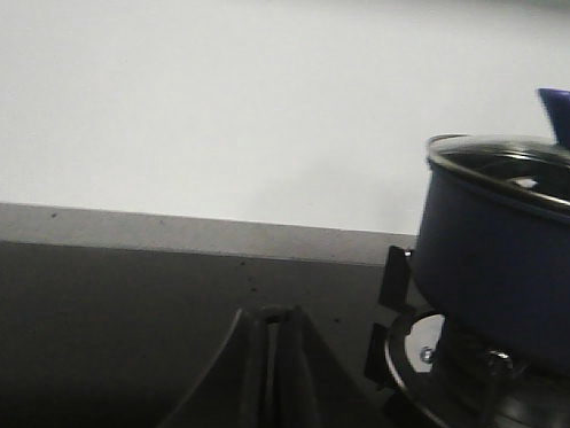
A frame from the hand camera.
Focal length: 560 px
Range to the spot at pixel column 397, row 215, in centimetres? No need to be exact.
It's roughly 62 cm from the lens.
distance camera the spot at pixel column 252, row 113
[centimetres] No need to be exact.
The spot at pixel column 252, row 113 sits about 55 cm away.
Depth to the spot at pixel column 154, row 172, please. [centimetres] No need to be exact.
Estimated at 56 cm.
Give me the depth of the spot at pixel column 414, row 104. [centimetres] No need to be exact.
Estimated at 58 cm.
How much deeper does the spot at pixel column 473, row 86 sit in the image than the spot at pixel column 482, row 286, in centimetres? No need to be exact.
Estimated 28 cm.
how far away is the spot at pixel column 481, row 393 from the camera in this shot
[centimetres] No need to be exact.
About 34 cm.
